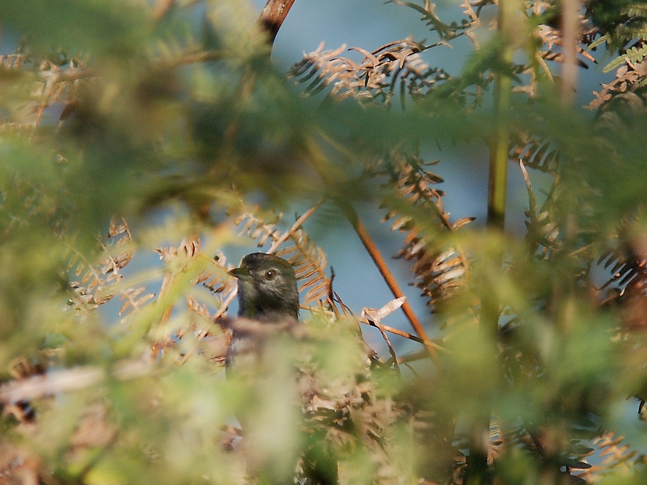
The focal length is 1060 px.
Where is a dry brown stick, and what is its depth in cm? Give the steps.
Position in the image: (388, 277)
Endpoints: (342, 202), (440, 366)
Size in pixels = √((440 - 342)² + (366 - 202)²) = 191 px
Actual size ≈ 6.3 cm
Depth = focal length · actual size / size in pixels = 1060 · 6.3 / 191 = 35.0 cm
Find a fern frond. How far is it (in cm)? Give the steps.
Position in the image: (102, 270)
Endpoints: (77, 309), (127, 223)
Size in pixels = √((127 - 77)² + (309 - 223)²) = 99 px
Actual size ≈ 3.3 cm
Depth = focal length · actual size / size in pixels = 1060 · 3.3 / 99 = 35.3 cm
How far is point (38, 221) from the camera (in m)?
0.258
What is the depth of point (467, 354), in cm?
26.0
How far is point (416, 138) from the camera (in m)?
0.235
